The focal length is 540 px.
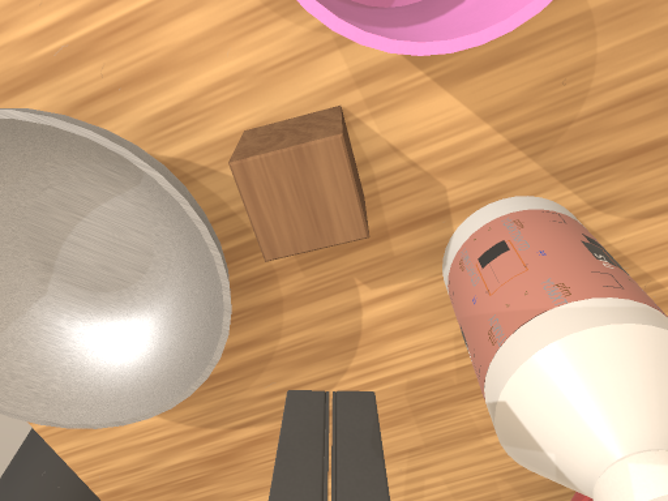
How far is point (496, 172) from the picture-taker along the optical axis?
246 millimetres

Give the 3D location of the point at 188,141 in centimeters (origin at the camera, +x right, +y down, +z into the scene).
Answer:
(-6.4, -4.8, 23.8)

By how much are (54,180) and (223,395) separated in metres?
0.146

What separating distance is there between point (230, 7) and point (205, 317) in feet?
0.435

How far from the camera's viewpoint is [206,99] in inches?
9.04

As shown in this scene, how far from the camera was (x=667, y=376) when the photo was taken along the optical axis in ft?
0.522

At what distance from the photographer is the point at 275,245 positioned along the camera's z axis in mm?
214

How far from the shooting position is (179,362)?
25.6 centimetres

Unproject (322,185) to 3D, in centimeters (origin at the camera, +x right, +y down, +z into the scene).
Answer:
(-0.4, -2.4, 20.2)

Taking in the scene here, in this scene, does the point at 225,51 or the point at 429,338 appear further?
the point at 429,338

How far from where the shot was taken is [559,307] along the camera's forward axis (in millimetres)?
178

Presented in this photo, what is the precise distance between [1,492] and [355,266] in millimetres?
333

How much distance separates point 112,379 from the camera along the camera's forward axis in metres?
0.265

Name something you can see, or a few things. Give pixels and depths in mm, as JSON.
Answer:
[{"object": "bowl", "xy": [101, 278], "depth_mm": 267}, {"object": "cube", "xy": [300, 184], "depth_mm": 202}, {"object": "bottle", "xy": [562, 349], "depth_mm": 166}]

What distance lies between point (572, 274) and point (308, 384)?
16.5 centimetres

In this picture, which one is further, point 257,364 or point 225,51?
point 257,364

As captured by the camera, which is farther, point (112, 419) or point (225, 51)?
point (112, 419)

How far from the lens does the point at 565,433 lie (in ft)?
0.531
